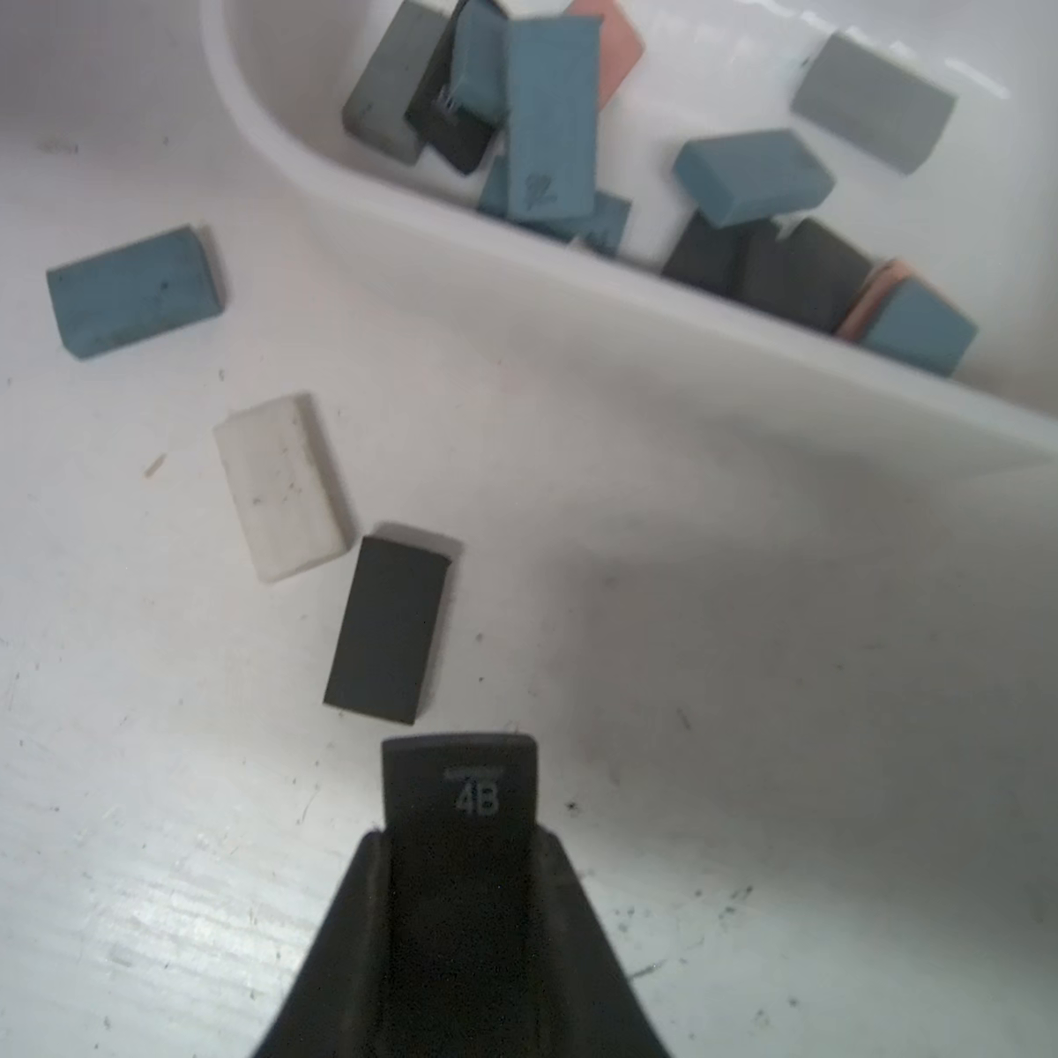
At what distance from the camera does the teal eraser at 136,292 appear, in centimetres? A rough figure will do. Looks like 17 centimetres.
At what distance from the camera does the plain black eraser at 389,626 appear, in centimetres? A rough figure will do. Looks like 16 centimetres.
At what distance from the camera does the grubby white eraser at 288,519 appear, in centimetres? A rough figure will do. Looks like 17 centimetres.
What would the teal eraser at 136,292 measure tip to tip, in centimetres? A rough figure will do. 5 centimetres.
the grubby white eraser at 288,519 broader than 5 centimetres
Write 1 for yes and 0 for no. 0
